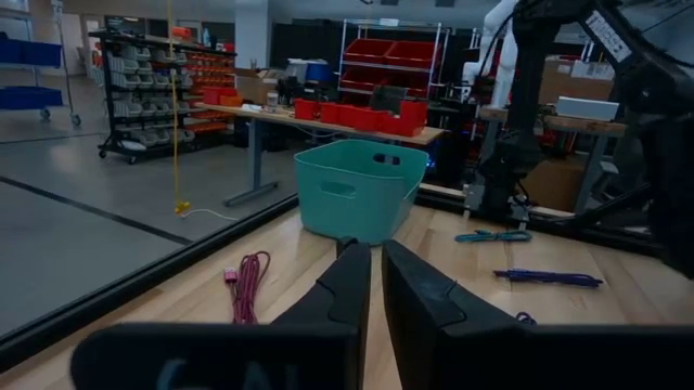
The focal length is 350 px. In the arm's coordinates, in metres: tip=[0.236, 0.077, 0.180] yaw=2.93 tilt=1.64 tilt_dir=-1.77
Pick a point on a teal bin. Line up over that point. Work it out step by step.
Teal bin: at (360, 177)
Where the gripper would land: below the picture
Error right in the picture ≈ 0.012 m
Error up in the picture ≈ 0.389 m
Picture right, in the arm's axes = (cos(yaw), sin(yaw)) = (cos(2.93), sin(2.93)) = (-0.978, 0.210)
Picture up, in the arm's axes = (-sin(yaw), cos(yaw)) = (-0.210, -0.978)
Move = error right × picture right + error up × picture up = 0.012 × (-0.978, 0.210) + 0.389 × (-0.210, -0.978) = (-0.093, -0.378) m
Goal = tip + move = (0.236, 0.077) + (-0.093, -0.378) = (0.143, -0.301) m
Distance to move = √((-0.093)² + (-0.378)²) = 0.389 m
Lined up before the move (within 0.02 m)? 0.389 ≥ 0.02, so no
